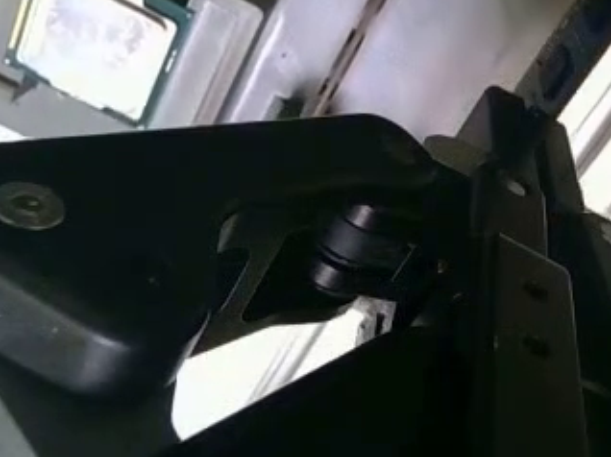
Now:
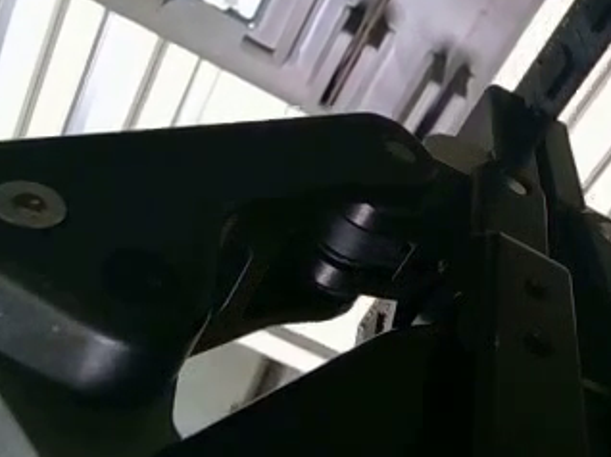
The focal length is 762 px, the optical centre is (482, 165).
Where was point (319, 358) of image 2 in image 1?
out of view
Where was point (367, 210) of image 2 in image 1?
on the gripper
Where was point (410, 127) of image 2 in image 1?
hidden
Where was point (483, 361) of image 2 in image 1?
on the gripper
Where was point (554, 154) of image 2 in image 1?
on the gripper
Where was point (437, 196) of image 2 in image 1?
on the gripper
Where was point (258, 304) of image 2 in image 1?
on the gripper
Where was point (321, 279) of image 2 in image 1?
on the gripper
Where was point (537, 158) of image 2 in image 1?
on the gripper
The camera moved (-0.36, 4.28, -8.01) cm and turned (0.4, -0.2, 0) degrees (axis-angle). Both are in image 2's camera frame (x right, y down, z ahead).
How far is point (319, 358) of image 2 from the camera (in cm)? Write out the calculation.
Same point in image 1: out of view, so can't triangulate
Estimated depth ≈ 36.9 cm
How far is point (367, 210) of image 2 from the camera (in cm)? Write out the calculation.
Same point in image 1: it moves with the camera, so can't triangulate
Estimated depth ≈ 10.4 cm
